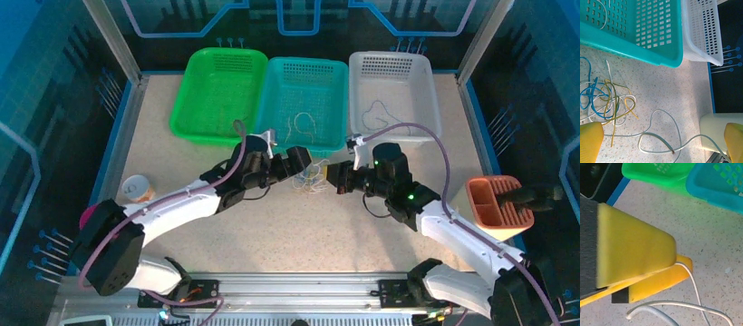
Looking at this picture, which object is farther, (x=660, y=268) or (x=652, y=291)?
(x=652, y=291)

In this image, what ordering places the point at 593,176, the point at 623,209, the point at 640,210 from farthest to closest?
the point at 623,209 → the point at 640,210 → the point at 593,176

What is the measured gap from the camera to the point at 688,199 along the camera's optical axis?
18.41 inches

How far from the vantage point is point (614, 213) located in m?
0.099

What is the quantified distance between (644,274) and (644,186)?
21.41 inches

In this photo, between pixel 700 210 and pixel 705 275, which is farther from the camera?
pixel 700 210

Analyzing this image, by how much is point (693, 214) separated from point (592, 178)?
0.266 metres

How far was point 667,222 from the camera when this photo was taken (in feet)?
1.559

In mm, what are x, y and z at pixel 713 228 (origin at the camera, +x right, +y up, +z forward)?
(84, 25, 381)

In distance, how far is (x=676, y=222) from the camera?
0.454 m

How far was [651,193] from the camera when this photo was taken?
0.580 metres

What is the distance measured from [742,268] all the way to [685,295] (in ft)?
0.308

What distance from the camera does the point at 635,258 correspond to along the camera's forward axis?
0.102 metres

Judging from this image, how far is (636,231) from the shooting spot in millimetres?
104

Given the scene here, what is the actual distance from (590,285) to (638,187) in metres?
0.577

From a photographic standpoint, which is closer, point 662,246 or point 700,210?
point 662,246

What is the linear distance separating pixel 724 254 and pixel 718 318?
0.308ft

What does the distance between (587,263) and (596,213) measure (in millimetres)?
20

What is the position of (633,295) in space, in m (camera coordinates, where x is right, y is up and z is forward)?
(-0.024, -0.044, 0.207)

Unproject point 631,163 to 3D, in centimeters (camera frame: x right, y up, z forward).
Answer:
(-6.0, 16.4, 50.4)

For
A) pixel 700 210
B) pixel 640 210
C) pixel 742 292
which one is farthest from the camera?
pixel 640 210

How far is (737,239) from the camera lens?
33.8cm

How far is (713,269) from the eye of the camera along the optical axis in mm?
339
